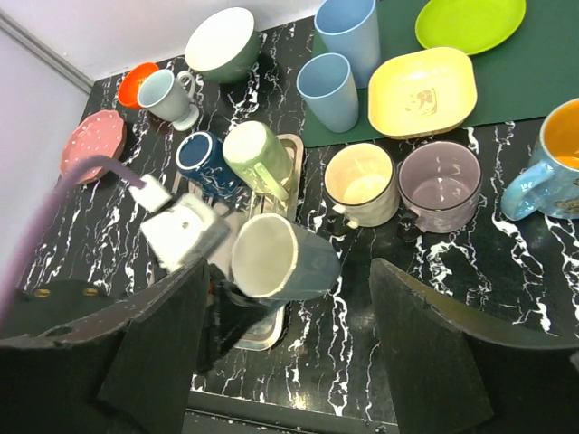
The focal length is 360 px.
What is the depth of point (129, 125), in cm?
81.5
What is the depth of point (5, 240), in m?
0.769
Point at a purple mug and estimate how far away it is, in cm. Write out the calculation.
Pixel: (439, 174)
Edge pixels: (440, 141), (440, 232)
Size in the image = 232 - 141 = 91 px
True size ≈ 11.0 cm
Depth = focal length × true size / size in the image = 360 × 11.0 / 91 = 43.5 cm
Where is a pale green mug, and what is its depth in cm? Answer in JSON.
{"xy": [254, 153], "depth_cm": 50.7}
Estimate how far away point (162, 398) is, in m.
0.096
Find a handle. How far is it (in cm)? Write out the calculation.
Pixel: (516, 207)
Edge pixels: (505, 214), (552, 167)
Size in the image = √((552 - 505)² + (214 - 167)²) = 66 px
True size ≈ 6.7 cm
Depth = focal length × true size / size in the image = 360 × 6.7 / 66 = 36.5 cm
